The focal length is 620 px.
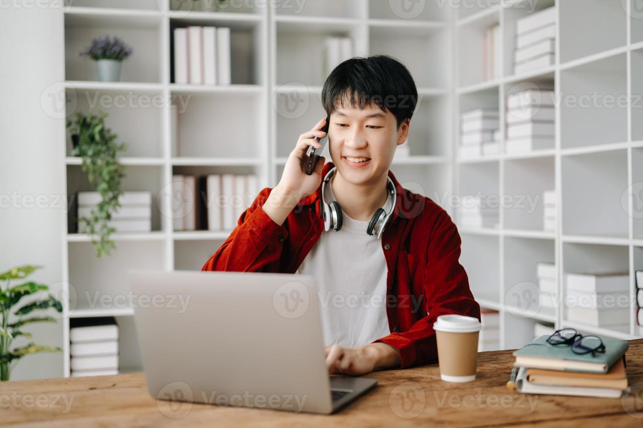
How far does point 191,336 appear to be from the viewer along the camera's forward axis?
1019mm

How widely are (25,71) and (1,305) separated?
1238 millimetres

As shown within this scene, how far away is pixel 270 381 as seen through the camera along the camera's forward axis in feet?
3.30

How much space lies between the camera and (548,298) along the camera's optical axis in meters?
3.04

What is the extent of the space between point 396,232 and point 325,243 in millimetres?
211

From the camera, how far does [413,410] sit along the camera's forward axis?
1.00m

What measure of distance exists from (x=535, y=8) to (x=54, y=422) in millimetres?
3106

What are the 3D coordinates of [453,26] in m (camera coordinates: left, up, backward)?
(-0.78, 1.10, -3.67)

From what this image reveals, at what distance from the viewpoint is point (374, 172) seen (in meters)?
1.74

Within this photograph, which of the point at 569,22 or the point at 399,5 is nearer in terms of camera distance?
the point at 569,22

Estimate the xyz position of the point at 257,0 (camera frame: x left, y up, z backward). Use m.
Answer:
(0.35, 1.18, -3.45)

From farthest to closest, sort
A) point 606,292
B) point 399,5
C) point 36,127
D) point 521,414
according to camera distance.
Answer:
point 399,5 → point 36,127 → point 606,292 → point 521,414

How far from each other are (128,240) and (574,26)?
8.32 feet

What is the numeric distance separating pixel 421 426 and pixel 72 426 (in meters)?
0.53

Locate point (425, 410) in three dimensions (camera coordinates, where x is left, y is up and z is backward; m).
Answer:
(-0.17, -0.31, -1.00)

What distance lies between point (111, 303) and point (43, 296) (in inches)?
13.7

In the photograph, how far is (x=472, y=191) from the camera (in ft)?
12.0

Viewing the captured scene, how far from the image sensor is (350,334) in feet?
5.89

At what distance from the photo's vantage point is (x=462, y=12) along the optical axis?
366cm

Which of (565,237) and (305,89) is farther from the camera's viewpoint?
(305,89)

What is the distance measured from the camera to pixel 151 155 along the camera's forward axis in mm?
3533

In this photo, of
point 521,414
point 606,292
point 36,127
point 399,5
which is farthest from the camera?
point 399,5
